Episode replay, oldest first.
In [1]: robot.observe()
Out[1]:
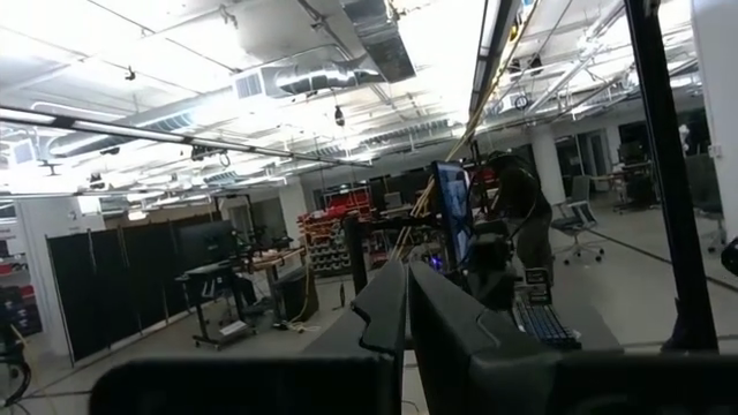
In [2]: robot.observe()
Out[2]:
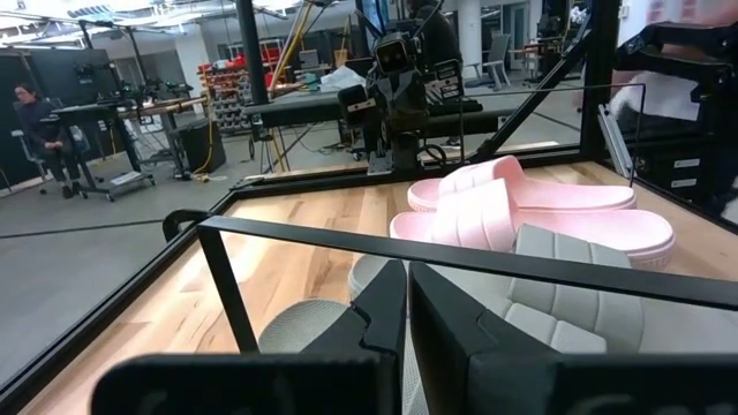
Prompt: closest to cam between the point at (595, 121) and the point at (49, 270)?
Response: That's the point at (595, 121).

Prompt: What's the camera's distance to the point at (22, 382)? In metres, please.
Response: It's about 0.34 meters away.

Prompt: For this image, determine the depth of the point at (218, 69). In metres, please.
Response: 3.98 meters.

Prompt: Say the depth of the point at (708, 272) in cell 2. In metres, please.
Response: 0.39 meters.

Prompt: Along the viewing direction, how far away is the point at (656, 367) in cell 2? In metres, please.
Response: That's 0.04 meters.

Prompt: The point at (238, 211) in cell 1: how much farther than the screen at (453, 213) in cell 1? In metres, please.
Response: 4.36 meters behind.

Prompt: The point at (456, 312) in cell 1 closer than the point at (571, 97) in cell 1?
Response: Yes

